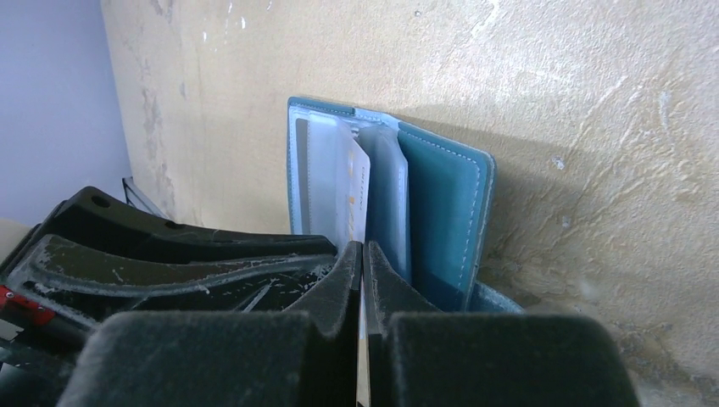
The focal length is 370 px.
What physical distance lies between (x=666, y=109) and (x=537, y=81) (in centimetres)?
3.5

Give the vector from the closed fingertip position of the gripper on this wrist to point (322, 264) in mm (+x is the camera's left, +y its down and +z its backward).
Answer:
(20, 12, -30)

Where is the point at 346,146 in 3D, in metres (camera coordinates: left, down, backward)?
(0.009, -0.027, -0.155)

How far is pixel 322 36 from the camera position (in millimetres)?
189

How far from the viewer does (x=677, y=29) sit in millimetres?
90

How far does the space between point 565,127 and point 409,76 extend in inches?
2.63

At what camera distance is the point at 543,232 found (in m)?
0.12

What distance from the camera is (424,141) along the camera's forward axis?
13.7cm

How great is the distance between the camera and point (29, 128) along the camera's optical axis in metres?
0.57

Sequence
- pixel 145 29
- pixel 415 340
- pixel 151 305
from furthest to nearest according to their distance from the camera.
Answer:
pixel 145 29 > pixel 151 305 > pixel 415 340

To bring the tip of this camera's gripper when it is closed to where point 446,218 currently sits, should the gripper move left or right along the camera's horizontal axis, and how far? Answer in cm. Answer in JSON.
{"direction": "right", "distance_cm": 3.0}

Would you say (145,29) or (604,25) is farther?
(145,29)

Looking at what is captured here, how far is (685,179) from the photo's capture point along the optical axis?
94 millimetres

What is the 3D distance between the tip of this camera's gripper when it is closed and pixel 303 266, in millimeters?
40

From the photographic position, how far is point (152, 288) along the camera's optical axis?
14.1cm

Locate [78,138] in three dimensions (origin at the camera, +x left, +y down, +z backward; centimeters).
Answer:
(49.1, -12.1, -62.0)

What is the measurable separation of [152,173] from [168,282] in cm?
45.8

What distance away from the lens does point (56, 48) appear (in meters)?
0.57

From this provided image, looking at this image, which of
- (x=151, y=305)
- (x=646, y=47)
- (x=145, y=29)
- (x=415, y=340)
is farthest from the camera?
(x=145, y=29)

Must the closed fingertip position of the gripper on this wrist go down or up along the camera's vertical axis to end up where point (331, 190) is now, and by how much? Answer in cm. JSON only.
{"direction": "up", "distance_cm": 2.5}

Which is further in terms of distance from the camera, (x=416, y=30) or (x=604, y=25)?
(x=416, y=30)

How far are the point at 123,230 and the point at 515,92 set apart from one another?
16.9 centimetres

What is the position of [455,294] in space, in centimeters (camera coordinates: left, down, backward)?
(-3.2, 3.1, -13.3)

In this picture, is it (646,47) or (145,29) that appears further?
(145,29)

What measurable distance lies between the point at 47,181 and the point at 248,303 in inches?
25.95

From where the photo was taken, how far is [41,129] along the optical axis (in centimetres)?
58.5

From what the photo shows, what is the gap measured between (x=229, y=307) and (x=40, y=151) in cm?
65.2
